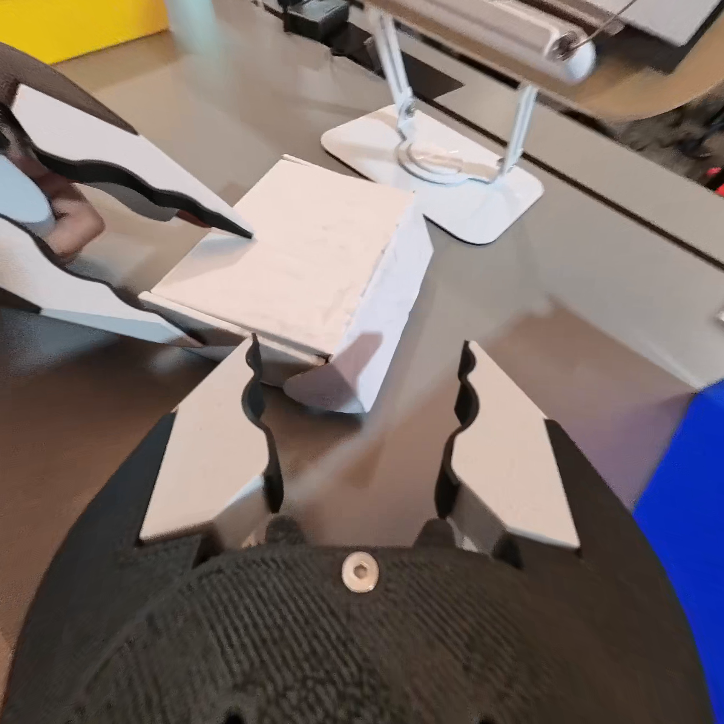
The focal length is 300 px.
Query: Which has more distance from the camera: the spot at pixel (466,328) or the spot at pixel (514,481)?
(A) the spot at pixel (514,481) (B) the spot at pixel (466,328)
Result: B
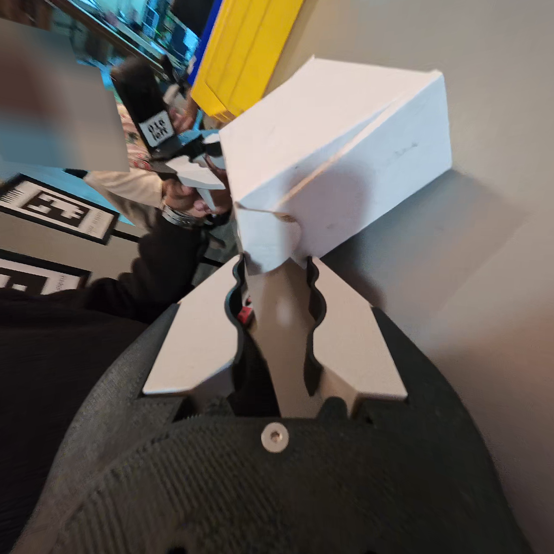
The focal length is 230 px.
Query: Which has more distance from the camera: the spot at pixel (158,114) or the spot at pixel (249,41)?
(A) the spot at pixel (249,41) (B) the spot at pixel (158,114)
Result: A
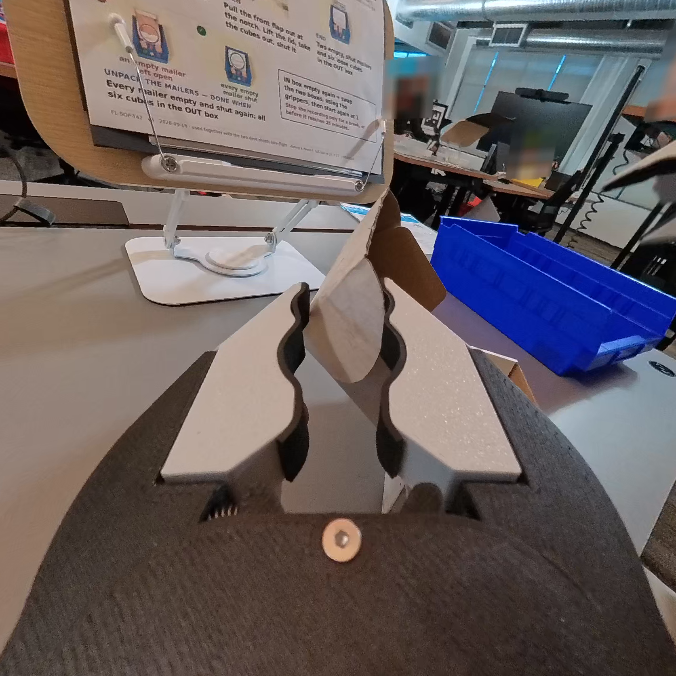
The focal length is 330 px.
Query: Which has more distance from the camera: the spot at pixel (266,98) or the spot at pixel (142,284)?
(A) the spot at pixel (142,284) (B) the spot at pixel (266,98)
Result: A
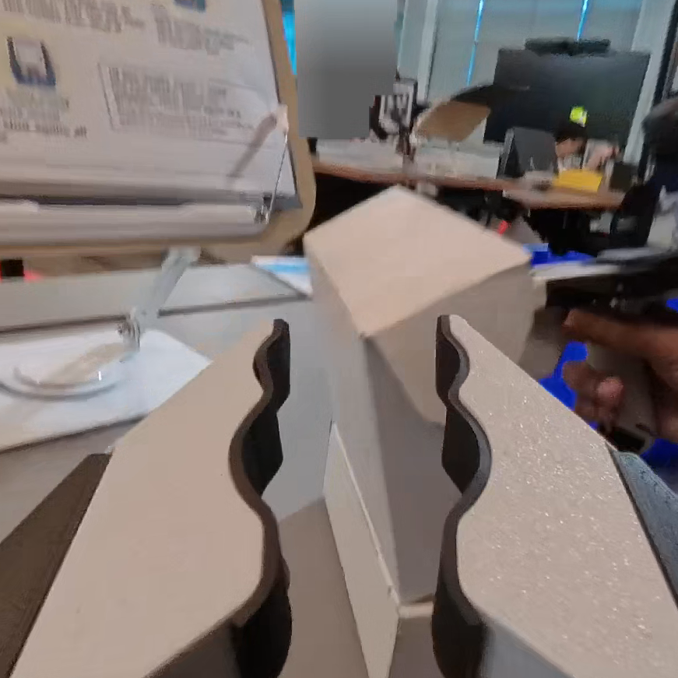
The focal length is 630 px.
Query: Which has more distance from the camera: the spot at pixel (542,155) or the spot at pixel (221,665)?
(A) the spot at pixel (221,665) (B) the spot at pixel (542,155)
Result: B
